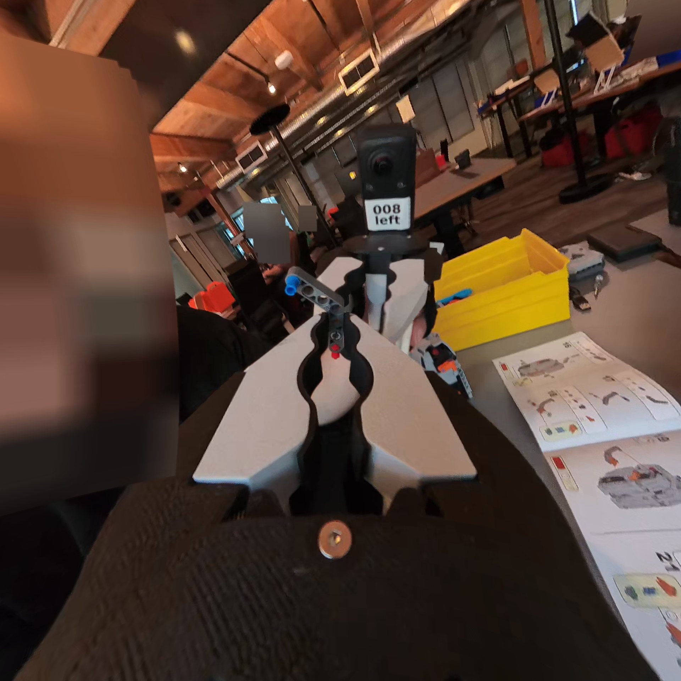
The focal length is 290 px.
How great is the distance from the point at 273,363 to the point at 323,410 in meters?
0.407

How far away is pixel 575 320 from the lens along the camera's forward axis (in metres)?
0.443

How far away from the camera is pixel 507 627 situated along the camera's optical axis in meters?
0.041

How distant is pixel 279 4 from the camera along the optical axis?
146.92 inches

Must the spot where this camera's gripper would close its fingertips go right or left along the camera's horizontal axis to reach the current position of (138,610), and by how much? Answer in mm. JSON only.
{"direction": "left", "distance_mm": 29}

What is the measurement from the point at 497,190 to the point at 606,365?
1634 millimetres

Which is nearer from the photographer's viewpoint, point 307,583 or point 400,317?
point 307,583

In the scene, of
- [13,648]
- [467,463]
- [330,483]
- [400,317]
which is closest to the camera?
[467,463]

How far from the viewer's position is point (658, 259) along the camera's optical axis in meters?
0.461

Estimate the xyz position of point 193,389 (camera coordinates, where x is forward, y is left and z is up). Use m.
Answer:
(0.377, 0.194, -0.064)

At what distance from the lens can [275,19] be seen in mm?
3934

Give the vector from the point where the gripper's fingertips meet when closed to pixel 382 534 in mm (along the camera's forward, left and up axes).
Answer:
(-102, -9, -48)

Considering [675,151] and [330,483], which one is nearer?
[330,483]

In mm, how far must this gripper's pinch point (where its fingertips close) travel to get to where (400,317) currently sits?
37

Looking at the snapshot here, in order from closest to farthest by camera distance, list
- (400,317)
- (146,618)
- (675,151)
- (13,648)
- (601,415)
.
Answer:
(146,618)
(400,317)
(13,648)
(601,415)
(675,151)

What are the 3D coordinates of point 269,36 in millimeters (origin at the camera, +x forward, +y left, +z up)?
(3635, 909, 3873)

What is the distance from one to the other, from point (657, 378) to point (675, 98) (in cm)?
339.9

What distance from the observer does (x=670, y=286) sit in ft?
1.330

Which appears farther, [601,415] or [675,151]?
[675,151]

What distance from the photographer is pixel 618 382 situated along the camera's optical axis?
12.28 inches

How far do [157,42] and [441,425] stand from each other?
3598mm

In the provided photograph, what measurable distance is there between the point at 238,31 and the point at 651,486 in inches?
129.84

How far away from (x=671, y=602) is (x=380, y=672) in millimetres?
297

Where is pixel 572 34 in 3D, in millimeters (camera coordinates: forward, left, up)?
(2324, -1891, 2489)

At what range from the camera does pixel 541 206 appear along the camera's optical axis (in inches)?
113.91

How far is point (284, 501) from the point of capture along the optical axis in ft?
0.238

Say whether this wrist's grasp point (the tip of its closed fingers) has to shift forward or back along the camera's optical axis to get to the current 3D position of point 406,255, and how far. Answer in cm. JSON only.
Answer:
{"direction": "forward", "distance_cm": 7.5}
